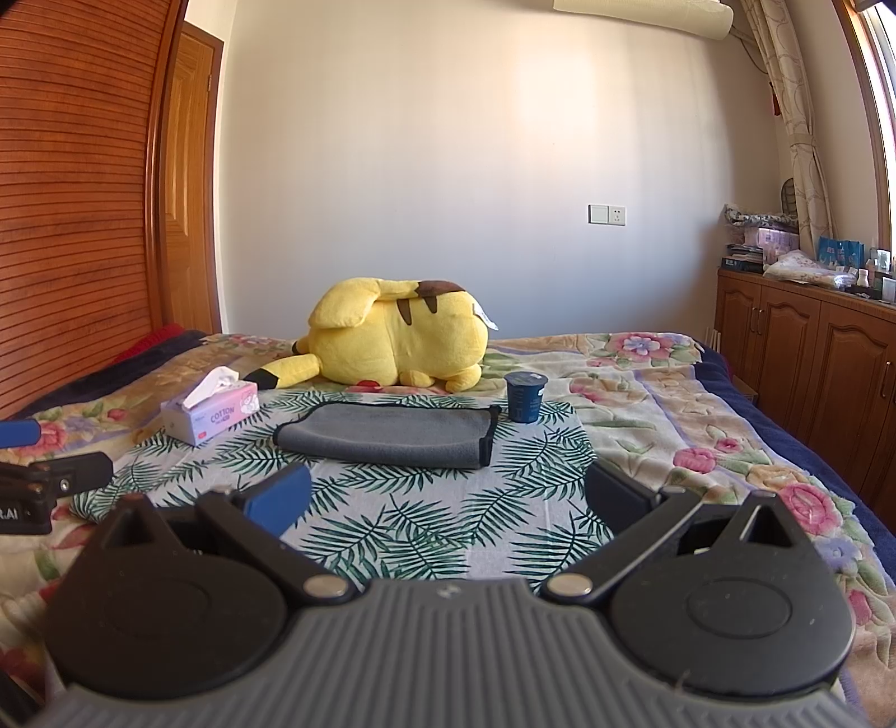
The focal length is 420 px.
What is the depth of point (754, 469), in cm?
47.3
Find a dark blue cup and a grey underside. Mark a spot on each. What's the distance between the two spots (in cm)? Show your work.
Dark blue cup: pixel (524, 385), depth ≈ 61.3 cm
Grey underside: pixel (353, 433), depth ≈ 56.6 cm
Gap in the image plane ≈ 25.5 cm
Depth gap = 61.3 − 56.6 = 4.7 cm
Straight-line distance = √(gap in the image plane² + depth gap²) = √(25.5² + 4.7²) = 25.9 cm
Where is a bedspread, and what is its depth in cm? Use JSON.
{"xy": [648, 415], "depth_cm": 67.9}
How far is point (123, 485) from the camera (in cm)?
40.1
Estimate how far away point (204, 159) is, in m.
1.640
